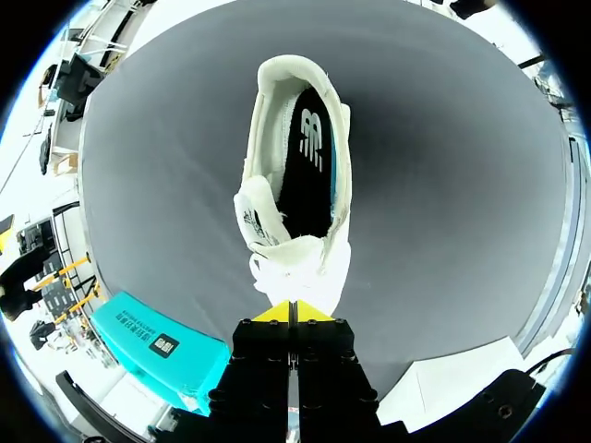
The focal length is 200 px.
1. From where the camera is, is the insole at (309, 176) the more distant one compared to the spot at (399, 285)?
Nope.
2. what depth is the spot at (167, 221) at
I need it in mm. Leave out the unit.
282
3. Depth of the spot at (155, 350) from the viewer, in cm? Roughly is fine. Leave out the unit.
26
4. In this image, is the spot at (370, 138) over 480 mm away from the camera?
Nope.
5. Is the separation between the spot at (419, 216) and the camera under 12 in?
Yep.
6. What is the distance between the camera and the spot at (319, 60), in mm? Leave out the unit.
178
